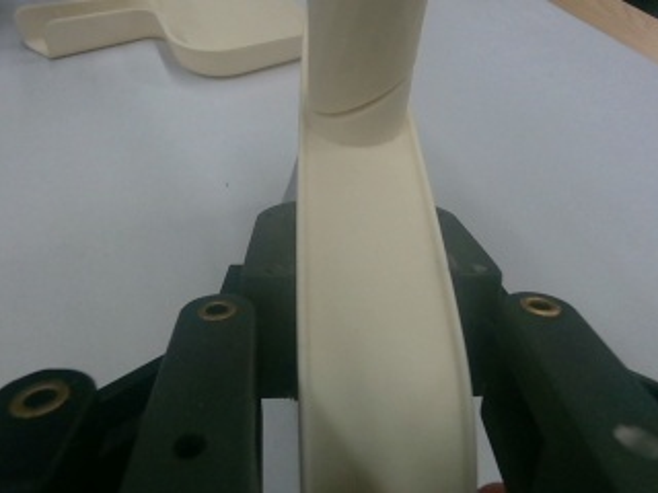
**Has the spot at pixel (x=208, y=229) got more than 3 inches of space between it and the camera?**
Yes.

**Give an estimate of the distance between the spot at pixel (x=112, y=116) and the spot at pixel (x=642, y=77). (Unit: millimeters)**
323

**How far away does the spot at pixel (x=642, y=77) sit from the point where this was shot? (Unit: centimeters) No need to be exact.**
28

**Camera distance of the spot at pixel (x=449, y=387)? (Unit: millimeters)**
65

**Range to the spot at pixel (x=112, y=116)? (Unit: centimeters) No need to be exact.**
25

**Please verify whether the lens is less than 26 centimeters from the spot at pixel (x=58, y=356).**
Yes.

